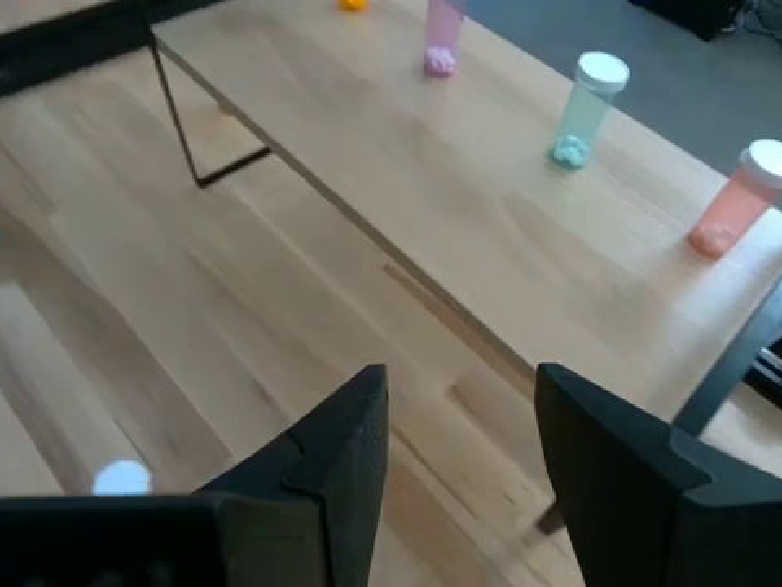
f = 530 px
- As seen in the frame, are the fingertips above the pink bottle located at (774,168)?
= no
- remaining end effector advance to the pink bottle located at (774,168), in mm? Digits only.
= 151
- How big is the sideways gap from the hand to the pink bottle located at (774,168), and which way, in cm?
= 15.2 to the right
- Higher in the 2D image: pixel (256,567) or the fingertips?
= the fingertips
